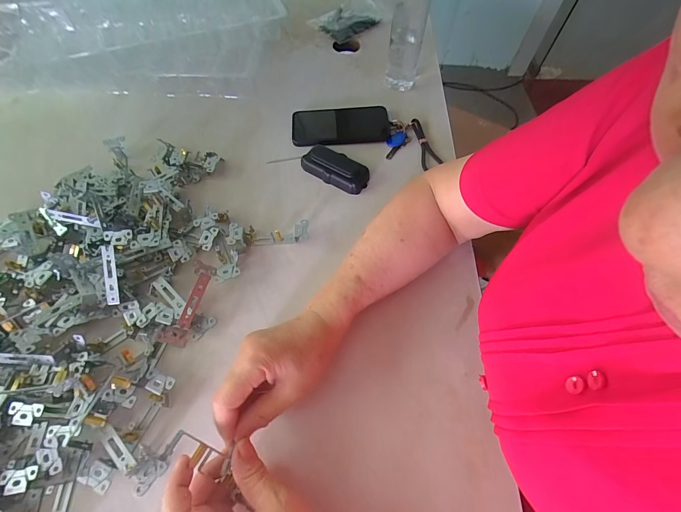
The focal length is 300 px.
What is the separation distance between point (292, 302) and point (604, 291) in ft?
0.976

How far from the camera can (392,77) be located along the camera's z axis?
59.2 centimetres

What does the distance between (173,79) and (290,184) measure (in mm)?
235

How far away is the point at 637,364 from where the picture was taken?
18.0 centimetres

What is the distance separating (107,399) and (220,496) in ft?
0.504

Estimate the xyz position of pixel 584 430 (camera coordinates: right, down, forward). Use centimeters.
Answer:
(15.0, 10.7, 18.8)

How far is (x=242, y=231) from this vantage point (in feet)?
1.348

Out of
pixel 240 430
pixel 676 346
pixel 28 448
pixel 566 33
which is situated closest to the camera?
pixel 676 346

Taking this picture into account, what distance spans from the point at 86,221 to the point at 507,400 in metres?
0.510

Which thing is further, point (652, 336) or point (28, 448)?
point (28, 448)

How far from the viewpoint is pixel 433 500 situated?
0.289 m

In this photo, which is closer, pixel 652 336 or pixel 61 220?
pixel 652 336

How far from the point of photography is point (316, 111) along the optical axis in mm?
550

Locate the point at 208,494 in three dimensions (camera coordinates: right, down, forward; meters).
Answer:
(-0.111, 0.200, 0.256)

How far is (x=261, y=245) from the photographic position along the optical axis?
1.395ft

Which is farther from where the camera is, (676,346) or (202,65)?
(202,65)

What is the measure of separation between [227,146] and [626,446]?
0.593 metres

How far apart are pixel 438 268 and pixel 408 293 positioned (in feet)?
0.180

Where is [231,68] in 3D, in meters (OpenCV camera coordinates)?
(-0.180, -0.310, 0.504)

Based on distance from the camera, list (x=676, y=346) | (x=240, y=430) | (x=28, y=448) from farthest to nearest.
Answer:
(x=28, y=448)
(x=240, y=430)
(x=676, y=346)

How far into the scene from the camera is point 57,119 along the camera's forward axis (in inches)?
20.68

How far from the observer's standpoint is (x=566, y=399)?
20.4 centimetres

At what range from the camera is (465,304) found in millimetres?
387
